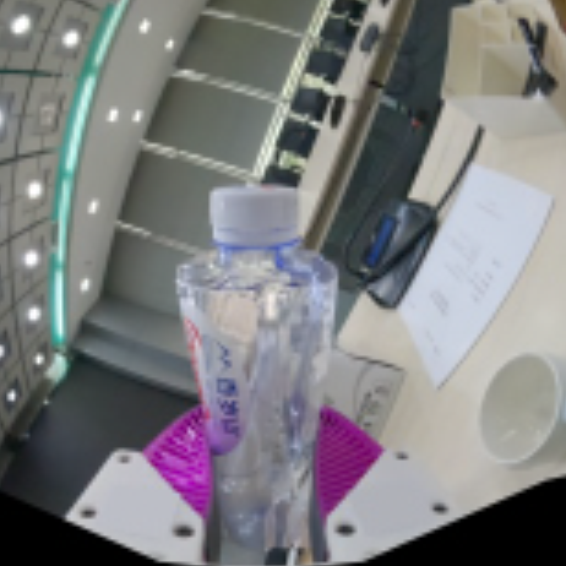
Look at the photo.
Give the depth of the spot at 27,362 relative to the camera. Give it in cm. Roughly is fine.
284cm
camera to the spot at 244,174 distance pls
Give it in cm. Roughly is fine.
488cm
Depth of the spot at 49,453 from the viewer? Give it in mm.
2600mm
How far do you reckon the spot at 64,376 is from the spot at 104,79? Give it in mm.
3910mm
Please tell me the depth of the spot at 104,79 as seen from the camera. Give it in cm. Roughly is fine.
245cm
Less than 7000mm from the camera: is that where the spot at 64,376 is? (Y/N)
Y
